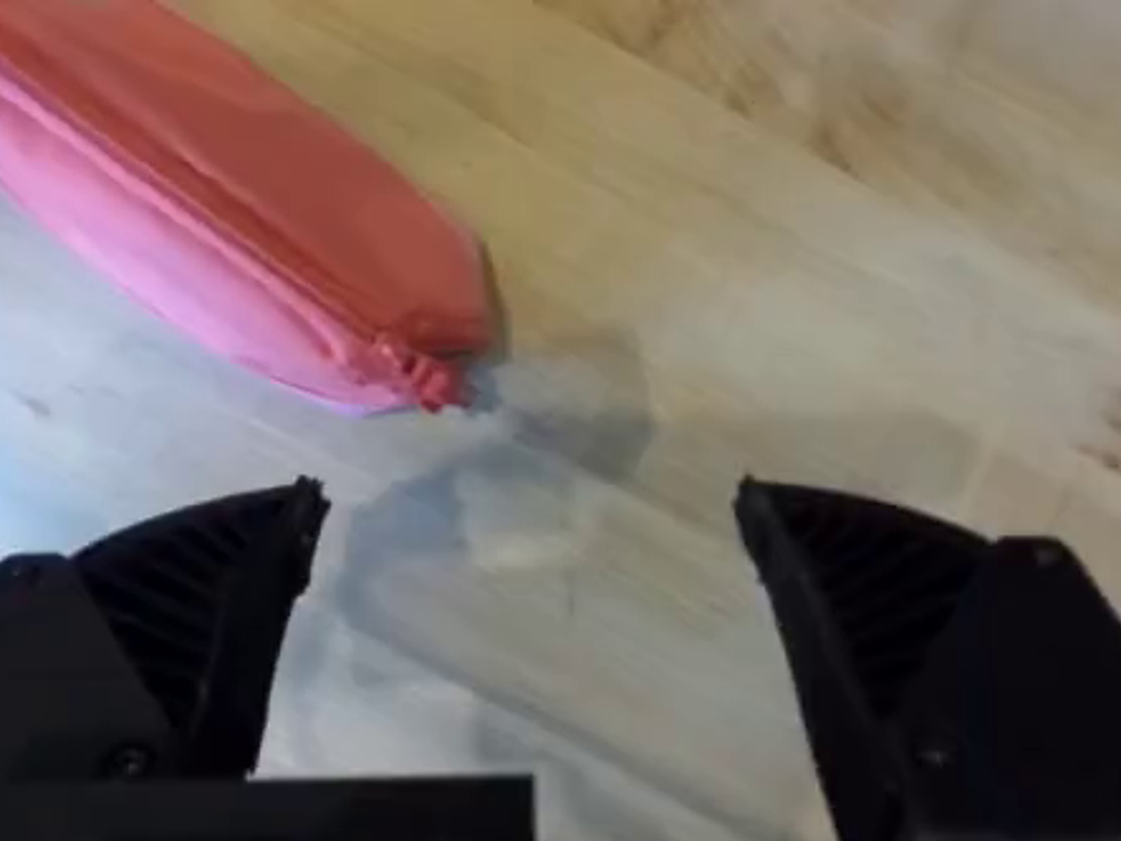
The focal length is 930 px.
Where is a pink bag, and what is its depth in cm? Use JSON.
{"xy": [190, 175], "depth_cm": 24.7}
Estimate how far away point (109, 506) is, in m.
0.335
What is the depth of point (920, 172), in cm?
33.3
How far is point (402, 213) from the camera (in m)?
0.288
